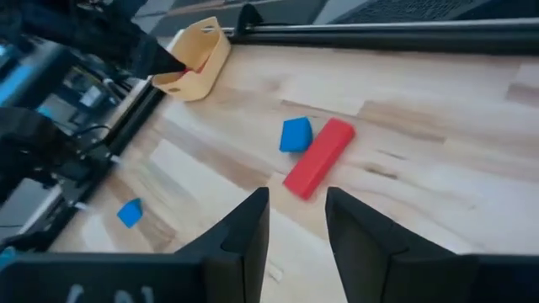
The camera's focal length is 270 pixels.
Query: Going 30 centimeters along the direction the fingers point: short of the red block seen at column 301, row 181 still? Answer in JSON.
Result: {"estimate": false}
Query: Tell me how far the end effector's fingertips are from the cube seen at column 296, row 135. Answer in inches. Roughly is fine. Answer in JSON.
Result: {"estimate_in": 8}
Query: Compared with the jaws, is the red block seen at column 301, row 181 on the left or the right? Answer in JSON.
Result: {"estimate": "right"}
